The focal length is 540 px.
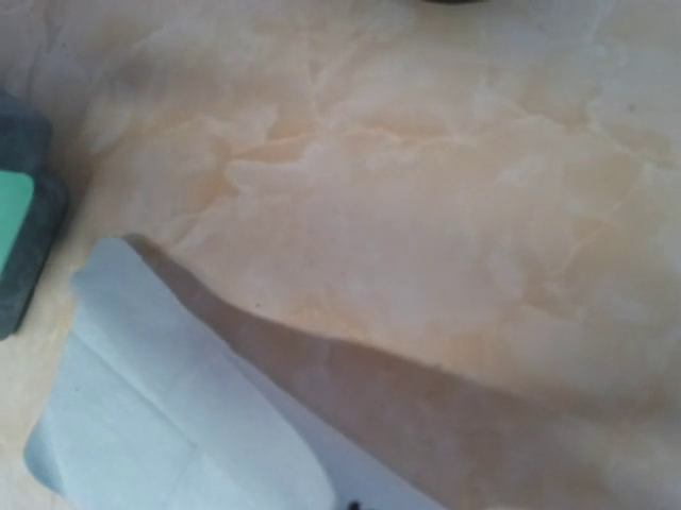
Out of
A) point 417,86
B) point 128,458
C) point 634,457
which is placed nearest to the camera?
point 634,457

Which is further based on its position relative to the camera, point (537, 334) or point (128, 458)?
point (128, 458)

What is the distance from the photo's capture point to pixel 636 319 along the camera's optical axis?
114 millimetres

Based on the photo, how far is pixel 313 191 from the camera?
144 millimetres

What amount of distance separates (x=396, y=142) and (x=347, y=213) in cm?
2.2

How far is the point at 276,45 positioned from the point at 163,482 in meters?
0.14

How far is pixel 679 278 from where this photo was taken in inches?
4.39

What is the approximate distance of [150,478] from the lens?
15.6 cm

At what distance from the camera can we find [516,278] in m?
0.12

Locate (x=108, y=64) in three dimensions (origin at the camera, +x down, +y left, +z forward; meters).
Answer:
(-0.066, 0.078, 0.173)

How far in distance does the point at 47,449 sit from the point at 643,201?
0.652 feet

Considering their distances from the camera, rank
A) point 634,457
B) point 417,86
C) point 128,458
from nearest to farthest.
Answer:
point 634,457 → point 417,86 → point 128,458

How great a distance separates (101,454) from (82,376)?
0.03 m

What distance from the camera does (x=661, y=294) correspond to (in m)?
0.11

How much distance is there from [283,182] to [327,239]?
2.1 centimetres

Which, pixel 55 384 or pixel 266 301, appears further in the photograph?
pixel 55 384

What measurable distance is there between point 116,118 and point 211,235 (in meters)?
0.06

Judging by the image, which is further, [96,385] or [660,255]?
[96,385]

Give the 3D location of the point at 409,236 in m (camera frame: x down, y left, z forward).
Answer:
(-0.005, -0.018, 0.134)

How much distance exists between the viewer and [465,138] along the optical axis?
13.0cm

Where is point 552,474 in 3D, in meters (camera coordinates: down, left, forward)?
(0.052, -0.052, 0.118)

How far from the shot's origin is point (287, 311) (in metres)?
0.14

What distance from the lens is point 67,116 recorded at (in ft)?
0.58
